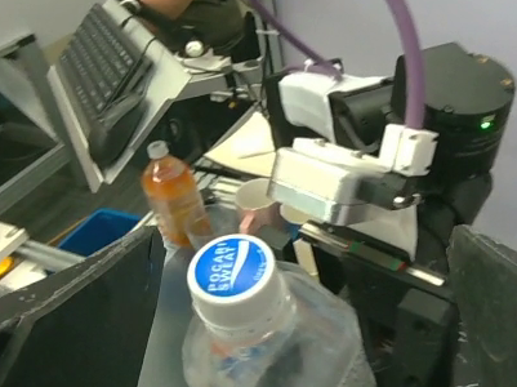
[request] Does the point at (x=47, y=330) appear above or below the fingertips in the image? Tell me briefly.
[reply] In the image, the point at (x=47, y=330) is below the fingertips.
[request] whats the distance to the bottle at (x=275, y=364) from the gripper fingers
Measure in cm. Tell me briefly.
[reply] My estimate: 5.8 centimeters.
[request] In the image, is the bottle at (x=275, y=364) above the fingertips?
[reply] No.
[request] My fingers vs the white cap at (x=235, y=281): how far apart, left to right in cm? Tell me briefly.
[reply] Probably 2.2 centimeters left.
